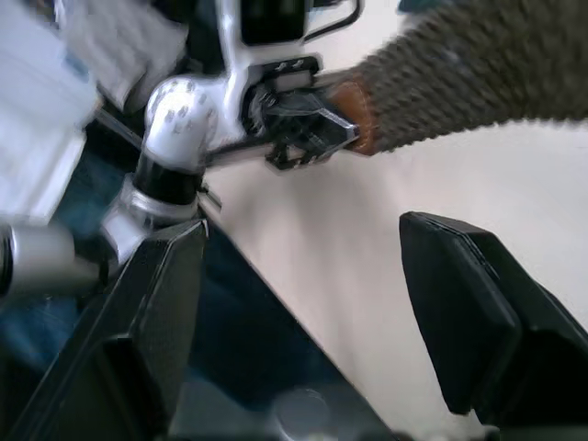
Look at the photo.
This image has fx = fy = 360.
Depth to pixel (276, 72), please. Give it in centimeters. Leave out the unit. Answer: 19.6
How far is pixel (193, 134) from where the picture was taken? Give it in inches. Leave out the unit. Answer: 10.8
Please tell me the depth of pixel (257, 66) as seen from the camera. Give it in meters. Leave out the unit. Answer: 0.205
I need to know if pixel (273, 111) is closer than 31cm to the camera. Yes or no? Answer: yes
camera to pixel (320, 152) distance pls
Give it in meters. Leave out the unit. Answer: 0.150
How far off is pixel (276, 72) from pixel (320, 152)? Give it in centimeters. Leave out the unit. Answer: 7.2
